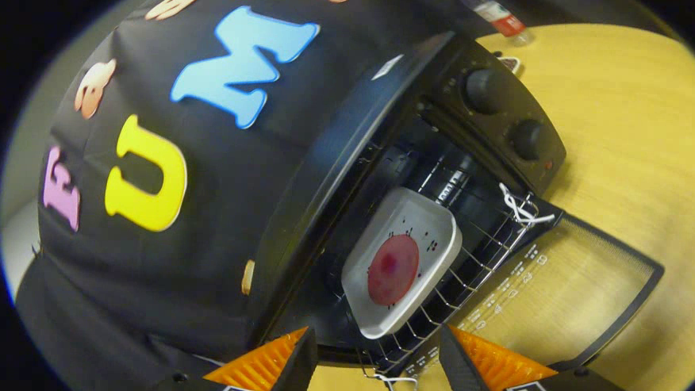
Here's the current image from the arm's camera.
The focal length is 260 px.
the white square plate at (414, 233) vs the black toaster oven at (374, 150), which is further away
The white square plate.
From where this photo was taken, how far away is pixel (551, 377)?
4.8cm.
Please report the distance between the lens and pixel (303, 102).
60.2cm.
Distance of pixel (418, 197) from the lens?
24.0cm.
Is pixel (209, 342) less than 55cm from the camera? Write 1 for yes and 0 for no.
0
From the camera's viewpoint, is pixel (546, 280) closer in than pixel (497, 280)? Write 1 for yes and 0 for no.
1
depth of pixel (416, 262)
19.9cm.
